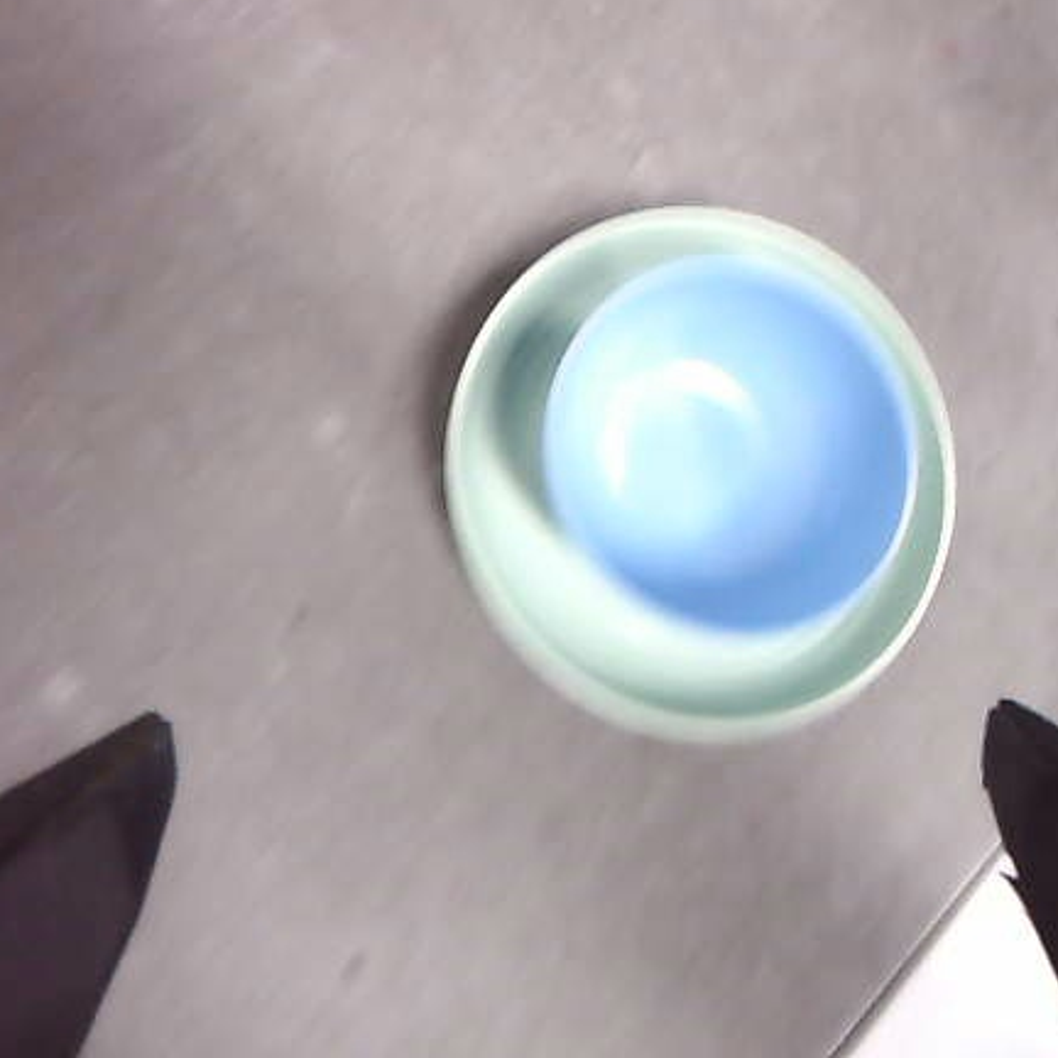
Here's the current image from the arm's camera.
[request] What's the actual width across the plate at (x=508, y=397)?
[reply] about 7.9 inches
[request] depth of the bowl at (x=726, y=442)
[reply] about 17.4 inches
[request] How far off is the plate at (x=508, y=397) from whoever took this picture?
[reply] about 16.5 inches
